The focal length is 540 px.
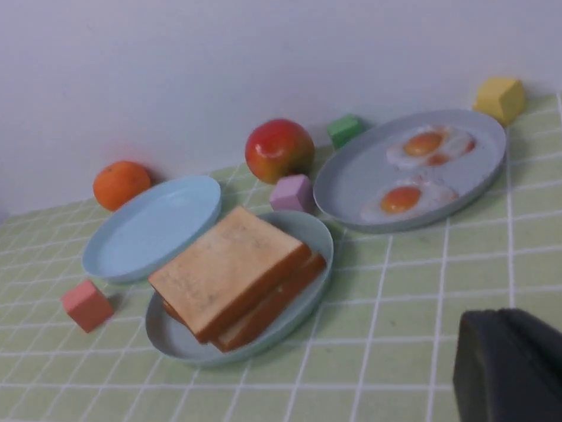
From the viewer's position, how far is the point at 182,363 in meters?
0.450

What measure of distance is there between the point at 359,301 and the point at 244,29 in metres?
0.342

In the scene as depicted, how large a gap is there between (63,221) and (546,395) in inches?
33.22

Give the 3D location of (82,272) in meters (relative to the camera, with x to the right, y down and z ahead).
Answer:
(-0.249, 0.077, 0.672)

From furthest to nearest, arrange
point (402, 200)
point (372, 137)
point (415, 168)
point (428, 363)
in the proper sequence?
point (372, 137) > point (415, 168) > point (402, 200) > point (428, 363)

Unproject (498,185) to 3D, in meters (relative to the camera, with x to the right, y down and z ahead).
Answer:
(0.188, -0.022, 0.468)

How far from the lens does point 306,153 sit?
0.595 m

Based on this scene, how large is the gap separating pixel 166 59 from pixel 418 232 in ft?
1.252

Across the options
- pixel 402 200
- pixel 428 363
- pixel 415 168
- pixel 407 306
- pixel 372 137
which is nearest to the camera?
pixel 428 363

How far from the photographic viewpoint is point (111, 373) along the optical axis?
487 mm

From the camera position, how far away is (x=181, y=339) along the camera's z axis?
477 mm

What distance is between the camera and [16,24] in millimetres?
690

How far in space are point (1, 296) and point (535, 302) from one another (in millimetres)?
652

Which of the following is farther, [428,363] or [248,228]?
[248,228]

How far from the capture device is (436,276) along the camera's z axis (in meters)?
0.413

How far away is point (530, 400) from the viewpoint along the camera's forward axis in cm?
8.4

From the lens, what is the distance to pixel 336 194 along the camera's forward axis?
0.554 m

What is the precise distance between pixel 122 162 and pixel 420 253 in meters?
0.485

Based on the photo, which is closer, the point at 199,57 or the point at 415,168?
the point at 415,168

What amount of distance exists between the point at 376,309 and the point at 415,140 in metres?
0.225

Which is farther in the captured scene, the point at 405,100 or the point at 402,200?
the point at 405,100

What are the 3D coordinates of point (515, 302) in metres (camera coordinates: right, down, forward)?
(0.158, 0.062, 0.363)

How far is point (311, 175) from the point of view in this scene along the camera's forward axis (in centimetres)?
61.6
